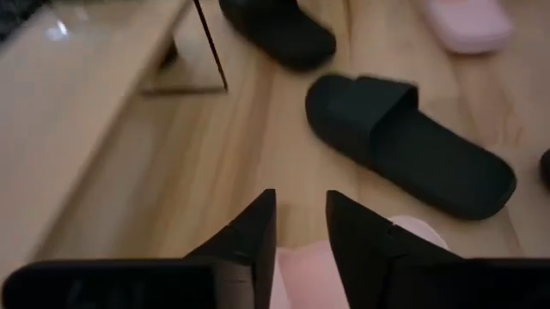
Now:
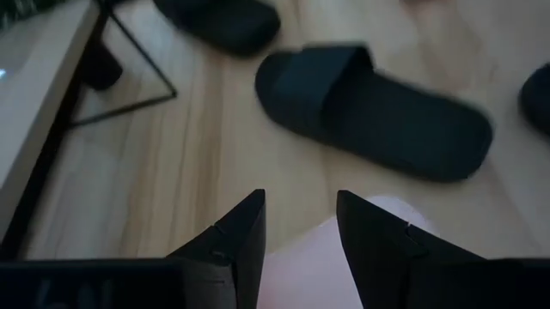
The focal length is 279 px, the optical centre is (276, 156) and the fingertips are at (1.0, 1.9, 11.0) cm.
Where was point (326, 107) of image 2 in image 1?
[372, 134]
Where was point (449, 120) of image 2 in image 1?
[478, 167]
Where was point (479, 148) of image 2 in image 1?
[500, 197]
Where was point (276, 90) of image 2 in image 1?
[329, 109]
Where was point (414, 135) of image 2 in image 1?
[446, 173]
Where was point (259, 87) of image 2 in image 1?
[308, 103]
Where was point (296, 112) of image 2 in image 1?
[345, 131]
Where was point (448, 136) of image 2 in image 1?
[475, 180]
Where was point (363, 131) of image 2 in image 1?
[401, 161]
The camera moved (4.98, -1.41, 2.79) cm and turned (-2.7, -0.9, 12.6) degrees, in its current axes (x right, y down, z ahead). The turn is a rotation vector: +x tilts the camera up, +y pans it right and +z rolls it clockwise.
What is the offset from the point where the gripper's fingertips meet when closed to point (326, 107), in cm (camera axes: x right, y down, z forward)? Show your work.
Same point in image 1: (372, 134)
Lens distortion: small
Without the rotation = (372, 134) rotated by (2.7, 0.9, -12.6) degrees = (369, 99)
Parallax in x = 369 - 326 = 43 px
Pixels from centre = 369 - 276 = 93 px
Depth = (focal length * move right - pixels from centre * move ahead) / parallax = (279 * 4.98 - 93 * 2.79) / 43 = (1389.42 - 259.47) / 43 = 1129.95 / 43 = 26.3 cm
Right of the camera = (x - centre x) * depth / focal length = (326 - 276) * 26.3 / 279 = 4.7 cm
Down from the camera = (y - centre y) * depth / focal length = (107 - 156) * 26.3 / 279 = -4.6 cm
From the fingertips = (right, down, depth) - fingertips = (4.7, -4.6, 26.3) - (1.0, 1.9, 11.0) = (3.7, -6.5, 15.3) cm
Would the fingertips close on that exact spot? no
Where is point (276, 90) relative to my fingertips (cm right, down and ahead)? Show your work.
Same point in image 1: (329, 109)
Lens distortion: small
Without the rotation = (329, 109) rotated by (2.7, 0.9, -12.6) degrees = (321, 84)
Parallax in x = 321 - 276 = 45 px
Pixels from centre = 321 - 276 = 45 px
Depth = (focal length * move right - pixels from centre * move ahead) / parallax = (279 * 4.98 - 45 * 2.79) / 45 = (1389.42 - 125.55) / 45 = 1263.87 / 45 = 28.1 cm
Right of the camera = (x - centre x) * depth / focal length = (276 - 276) * 28.1 / 279 = 0.0 cm
Down from the camera = (y - centre y) * depth / focal length = (90 - 156) * 28.1 / 279 = -6.6 cm
From the fingertips = (right, down, depth) - fingertips = (0.0, -6.6, 28.1) - (1.0, 1.9, 11.0) = (-1.0, -8.5, 17.1) cm
Would the fingertips close on that exact spot? no
